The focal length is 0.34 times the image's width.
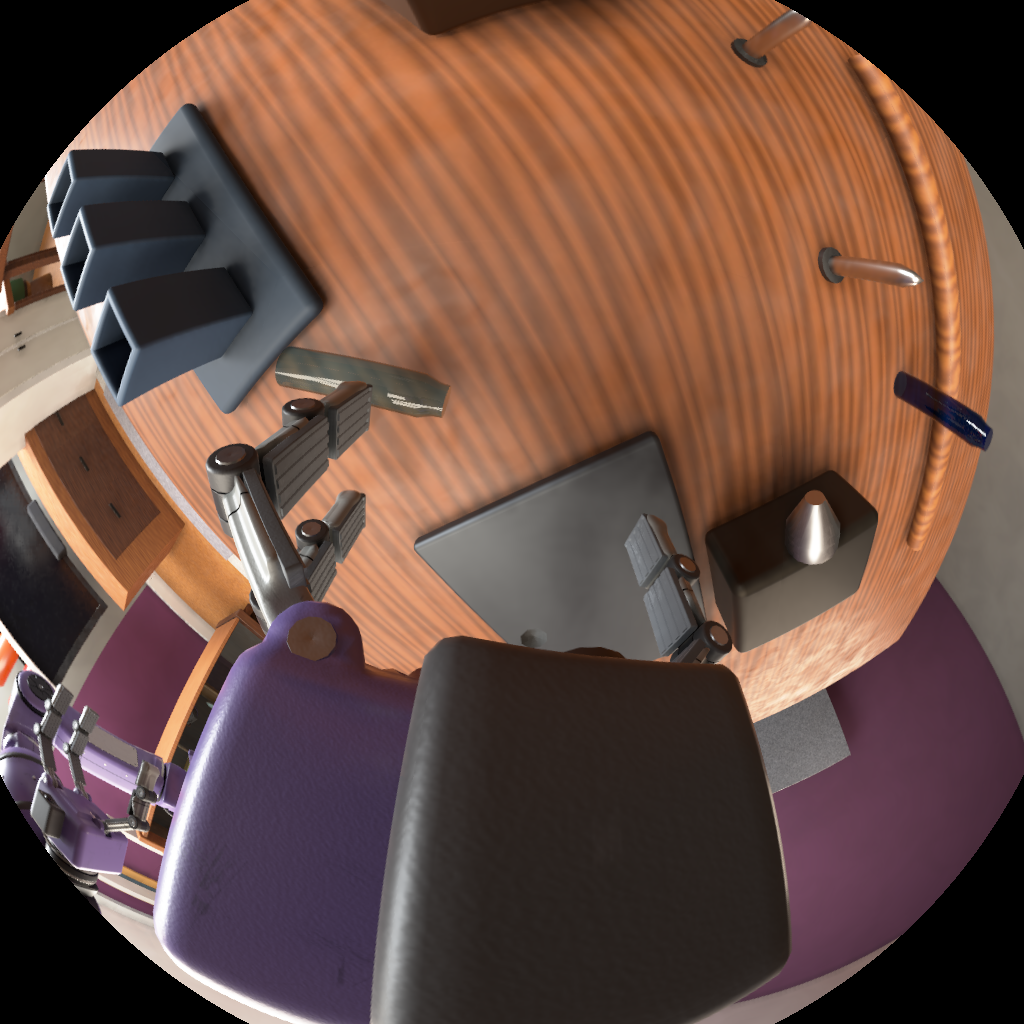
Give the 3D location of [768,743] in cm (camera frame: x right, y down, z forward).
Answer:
(143.7, 129.7, 125.4)

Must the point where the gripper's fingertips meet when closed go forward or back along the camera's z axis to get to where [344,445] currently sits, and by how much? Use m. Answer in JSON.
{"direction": "back", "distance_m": 0.040}

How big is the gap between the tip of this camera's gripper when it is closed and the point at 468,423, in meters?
0.048

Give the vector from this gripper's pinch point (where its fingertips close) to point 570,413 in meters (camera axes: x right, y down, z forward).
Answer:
(0.033, -0.043, 0.015)

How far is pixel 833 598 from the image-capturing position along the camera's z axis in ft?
0.551

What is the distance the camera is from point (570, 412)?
0.555 feet

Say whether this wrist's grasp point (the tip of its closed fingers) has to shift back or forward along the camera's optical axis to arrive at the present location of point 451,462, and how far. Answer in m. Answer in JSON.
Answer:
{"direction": "forward", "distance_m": 0.034}

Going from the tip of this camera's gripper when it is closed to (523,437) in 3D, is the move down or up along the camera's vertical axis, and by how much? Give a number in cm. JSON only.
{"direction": "up", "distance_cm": 3.2}

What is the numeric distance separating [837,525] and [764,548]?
49mm

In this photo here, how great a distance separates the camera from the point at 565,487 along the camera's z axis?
0.181 m

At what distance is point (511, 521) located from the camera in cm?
19.5

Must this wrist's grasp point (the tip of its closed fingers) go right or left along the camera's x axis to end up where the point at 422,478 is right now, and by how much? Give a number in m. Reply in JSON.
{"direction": "left", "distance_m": 0.049}

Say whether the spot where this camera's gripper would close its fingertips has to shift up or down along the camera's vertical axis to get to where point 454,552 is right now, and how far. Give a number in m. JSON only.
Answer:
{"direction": "down", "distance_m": 0.032}

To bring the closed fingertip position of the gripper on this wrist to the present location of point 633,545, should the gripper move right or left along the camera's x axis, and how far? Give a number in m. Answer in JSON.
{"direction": "right", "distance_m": 0.061}

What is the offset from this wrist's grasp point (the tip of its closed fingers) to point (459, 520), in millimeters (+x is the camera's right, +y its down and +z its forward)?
(-28, 12, 50)

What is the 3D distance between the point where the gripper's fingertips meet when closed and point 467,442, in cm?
4.5

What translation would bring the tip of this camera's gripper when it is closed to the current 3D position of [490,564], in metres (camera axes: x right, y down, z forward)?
(-0.011, 0.040, 0.062)

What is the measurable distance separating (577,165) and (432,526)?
0.707ft

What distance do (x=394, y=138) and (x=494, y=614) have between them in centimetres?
29.7

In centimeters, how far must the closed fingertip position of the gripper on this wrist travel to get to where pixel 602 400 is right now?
7.0
